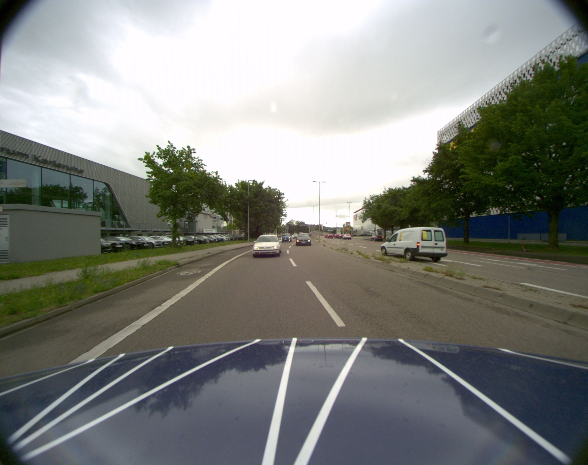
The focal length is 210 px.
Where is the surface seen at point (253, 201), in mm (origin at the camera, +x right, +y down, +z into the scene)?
(-7017, -5667, 34886)

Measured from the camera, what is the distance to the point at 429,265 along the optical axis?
9.89 metres

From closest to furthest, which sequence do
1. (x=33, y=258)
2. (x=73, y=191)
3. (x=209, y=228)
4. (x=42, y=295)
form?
(x=42, y=295) → (x=33, y=258) → (x=73, y=191) → (x=209, y=228)

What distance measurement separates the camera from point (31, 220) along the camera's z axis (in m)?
9.89

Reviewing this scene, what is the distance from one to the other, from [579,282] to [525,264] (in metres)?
5.42

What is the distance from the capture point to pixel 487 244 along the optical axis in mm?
29296

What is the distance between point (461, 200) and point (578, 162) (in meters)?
16.3

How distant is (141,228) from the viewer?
36.6 metres

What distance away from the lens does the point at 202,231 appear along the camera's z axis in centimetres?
5718

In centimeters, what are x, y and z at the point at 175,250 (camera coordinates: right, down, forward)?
(-951, 125, 1646)

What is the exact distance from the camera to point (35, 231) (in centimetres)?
1003

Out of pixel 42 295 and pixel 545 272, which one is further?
pixel 545 272

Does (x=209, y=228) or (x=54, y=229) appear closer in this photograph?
(x=54, y=229)

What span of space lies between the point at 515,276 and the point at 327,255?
8.66 m

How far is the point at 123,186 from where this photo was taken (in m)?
32.9

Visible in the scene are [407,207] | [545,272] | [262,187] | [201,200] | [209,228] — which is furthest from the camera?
[209,228]

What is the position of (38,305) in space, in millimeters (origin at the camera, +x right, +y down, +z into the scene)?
(-5404, 1485, 4344)

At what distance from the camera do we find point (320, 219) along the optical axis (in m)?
35.9

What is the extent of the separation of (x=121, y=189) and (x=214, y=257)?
29.2 m

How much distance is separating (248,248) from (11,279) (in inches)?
647

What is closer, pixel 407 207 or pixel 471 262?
pixel 471 262

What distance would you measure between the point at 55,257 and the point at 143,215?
99.4 ft

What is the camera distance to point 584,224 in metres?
26.9
